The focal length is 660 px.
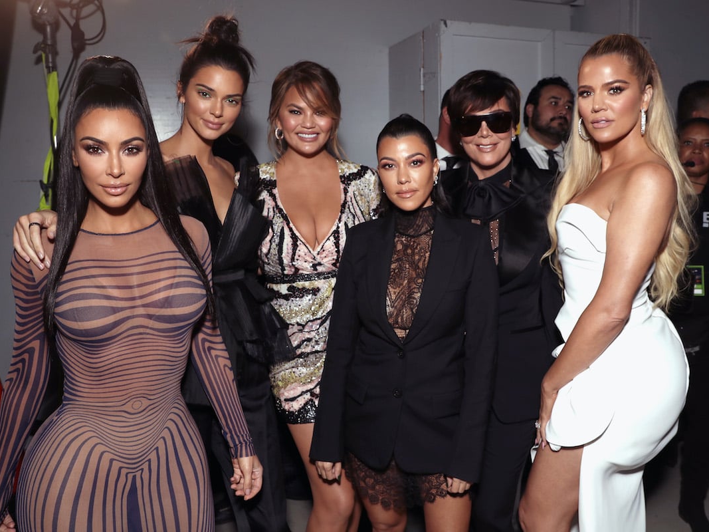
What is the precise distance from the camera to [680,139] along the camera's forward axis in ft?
11.6

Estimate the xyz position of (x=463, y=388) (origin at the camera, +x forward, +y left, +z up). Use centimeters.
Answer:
(212, -35, -39)

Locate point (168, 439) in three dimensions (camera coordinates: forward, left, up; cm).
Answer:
(164, 46, -43)

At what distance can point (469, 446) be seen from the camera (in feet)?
6.68

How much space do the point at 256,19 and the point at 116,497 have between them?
150 inches

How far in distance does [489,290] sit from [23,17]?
3609 mm

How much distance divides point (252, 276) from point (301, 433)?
25.2 inches

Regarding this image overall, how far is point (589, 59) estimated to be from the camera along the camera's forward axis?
1.94 meters

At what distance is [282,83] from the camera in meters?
2.70

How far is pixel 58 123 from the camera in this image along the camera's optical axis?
429cm

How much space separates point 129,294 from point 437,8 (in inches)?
168

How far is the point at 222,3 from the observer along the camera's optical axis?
452cm

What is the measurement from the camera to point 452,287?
6.89 ft

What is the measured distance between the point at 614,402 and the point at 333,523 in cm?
117

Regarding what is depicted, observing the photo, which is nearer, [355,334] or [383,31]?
[355,334]

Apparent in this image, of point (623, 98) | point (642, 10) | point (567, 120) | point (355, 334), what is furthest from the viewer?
point (642, 10)

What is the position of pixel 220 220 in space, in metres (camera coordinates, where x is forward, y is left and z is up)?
(2.60, 0.52, 0.18)

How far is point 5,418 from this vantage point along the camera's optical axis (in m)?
1.60

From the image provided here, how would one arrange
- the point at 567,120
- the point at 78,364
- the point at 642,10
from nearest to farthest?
the point at 78,364 < the point at 567,120 < the point at 642,10

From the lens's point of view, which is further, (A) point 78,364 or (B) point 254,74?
(B) point 254,74

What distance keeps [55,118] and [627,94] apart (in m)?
3.11

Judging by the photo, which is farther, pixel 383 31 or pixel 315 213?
pixel 383 31

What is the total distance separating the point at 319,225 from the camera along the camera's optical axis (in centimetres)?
263
